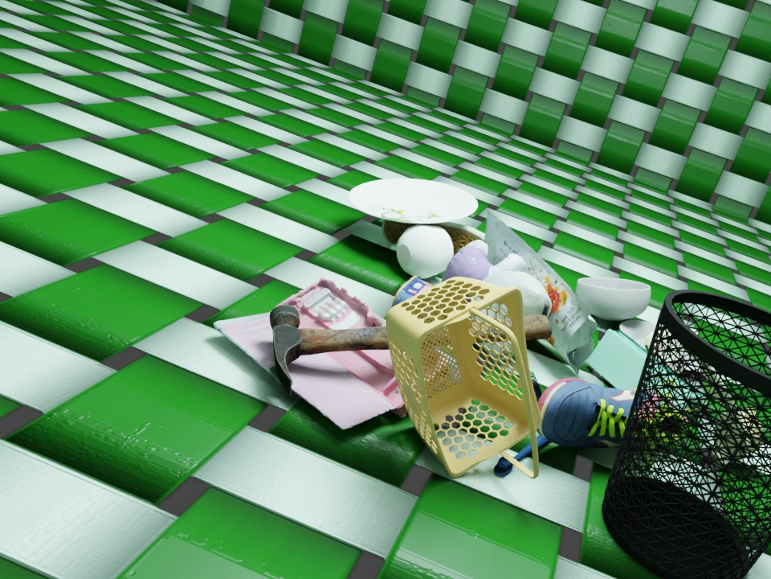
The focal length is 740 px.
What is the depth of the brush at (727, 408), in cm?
92.5
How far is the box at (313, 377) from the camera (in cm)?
87.4
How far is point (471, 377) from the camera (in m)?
0.690
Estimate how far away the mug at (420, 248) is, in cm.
124.6
